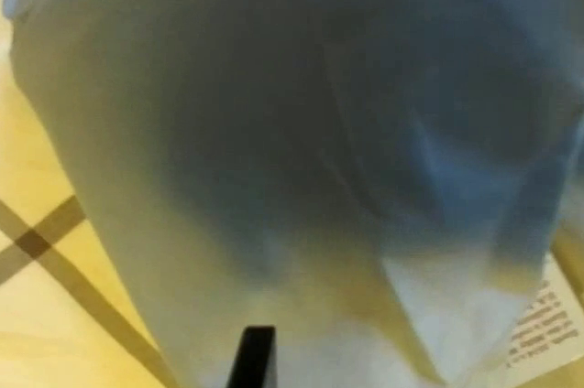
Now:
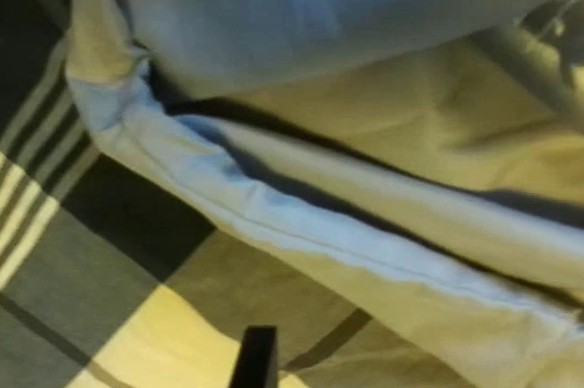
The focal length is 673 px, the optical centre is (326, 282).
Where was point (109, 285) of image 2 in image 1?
out of view
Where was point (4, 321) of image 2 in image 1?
out of view
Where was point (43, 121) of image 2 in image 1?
out of view
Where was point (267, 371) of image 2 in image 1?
on the gripper
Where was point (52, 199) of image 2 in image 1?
out of view
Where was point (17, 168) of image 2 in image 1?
out of view
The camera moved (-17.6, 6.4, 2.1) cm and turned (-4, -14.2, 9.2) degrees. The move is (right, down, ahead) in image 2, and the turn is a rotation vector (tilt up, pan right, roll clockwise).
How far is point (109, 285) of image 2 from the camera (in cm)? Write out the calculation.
Match in image 1: out of view, so can't triangulate
Estimated depth ≈ 34.0 cm
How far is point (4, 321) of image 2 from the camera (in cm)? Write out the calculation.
Match in image 1: out of view, so can't triangulate
Estimated depth ≈ 36.7 cm
